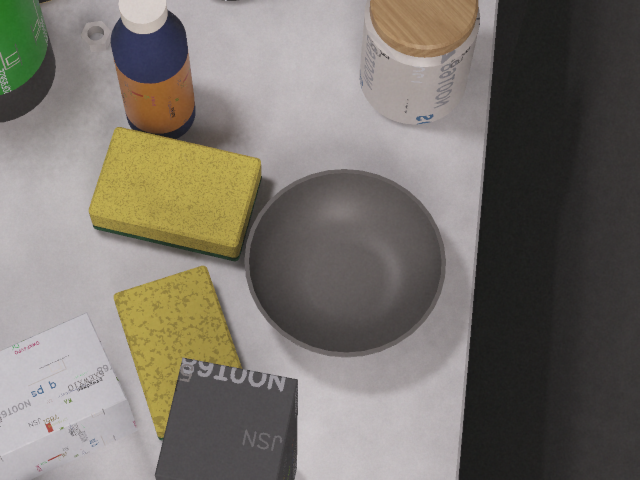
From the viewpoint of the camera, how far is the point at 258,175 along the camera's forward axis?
1.081 metres

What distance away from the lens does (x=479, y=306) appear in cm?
192.7

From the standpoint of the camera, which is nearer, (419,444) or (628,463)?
(628,463)

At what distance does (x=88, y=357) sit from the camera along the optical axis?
38.37 inches

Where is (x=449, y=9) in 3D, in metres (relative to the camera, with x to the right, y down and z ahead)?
(0.086, -0.153, 1.031)

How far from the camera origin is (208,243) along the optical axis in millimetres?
1060

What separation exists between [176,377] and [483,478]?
2.195ft

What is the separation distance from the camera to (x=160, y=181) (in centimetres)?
107.1

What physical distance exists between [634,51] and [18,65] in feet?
1.355

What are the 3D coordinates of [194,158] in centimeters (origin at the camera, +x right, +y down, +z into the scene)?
(-8.7, -5.6, 107.8)

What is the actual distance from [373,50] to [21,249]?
280 mm

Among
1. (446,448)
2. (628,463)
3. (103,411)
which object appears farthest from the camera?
(446,448)

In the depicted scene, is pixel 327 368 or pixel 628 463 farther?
pixel 327 368

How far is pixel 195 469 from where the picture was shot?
0.822m

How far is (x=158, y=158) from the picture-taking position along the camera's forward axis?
107.7cm

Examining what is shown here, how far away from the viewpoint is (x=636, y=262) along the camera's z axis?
862 mm

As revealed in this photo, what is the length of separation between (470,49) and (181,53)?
0.640ft

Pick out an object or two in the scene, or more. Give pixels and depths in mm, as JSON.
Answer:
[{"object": "sponge", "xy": [176, 193], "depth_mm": 1068}]
